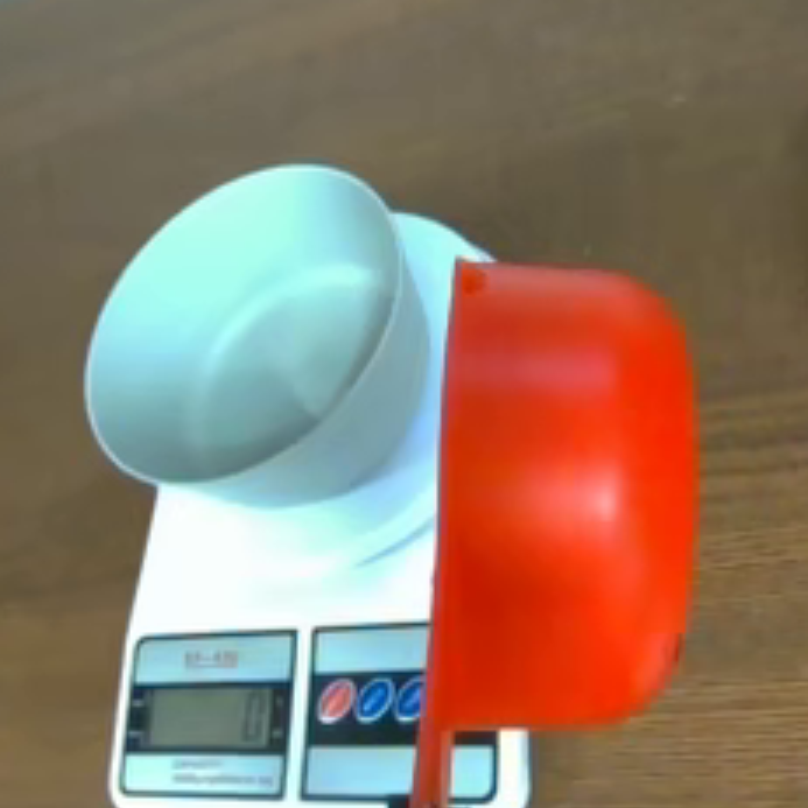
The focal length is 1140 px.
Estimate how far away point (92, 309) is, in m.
0.539
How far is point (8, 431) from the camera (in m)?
0.527
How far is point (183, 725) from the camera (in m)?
0.391
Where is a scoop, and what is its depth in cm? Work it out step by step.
Location: (568, 421)
Edges: (548, 729), (584, 272)
Apparent size = sqrt((584 - 548)^2 + (729 - 272)^2) = 458 px
Actual size: about 4.6 cm
Depth = focal length * actual size / apparent size = 1140 * 4.6 / 458 = 11.4 cm
